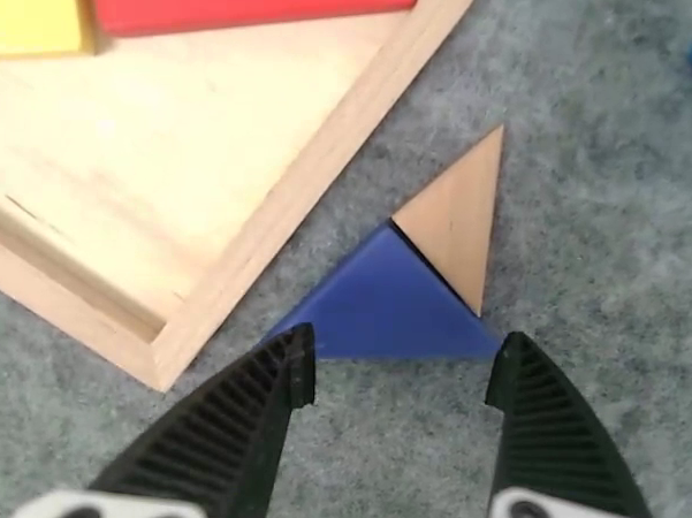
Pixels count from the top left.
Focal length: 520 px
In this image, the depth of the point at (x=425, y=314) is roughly 13.1 cm.
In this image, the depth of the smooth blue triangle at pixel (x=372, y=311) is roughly 13.0 cm.
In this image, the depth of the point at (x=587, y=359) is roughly 14.7 cm.
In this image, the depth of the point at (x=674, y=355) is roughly 14.9 cm.
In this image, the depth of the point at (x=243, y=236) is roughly 12.4 cm.
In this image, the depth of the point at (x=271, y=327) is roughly 13.8 cm.
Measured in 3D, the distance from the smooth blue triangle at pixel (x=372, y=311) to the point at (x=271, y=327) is 2.8 cm.
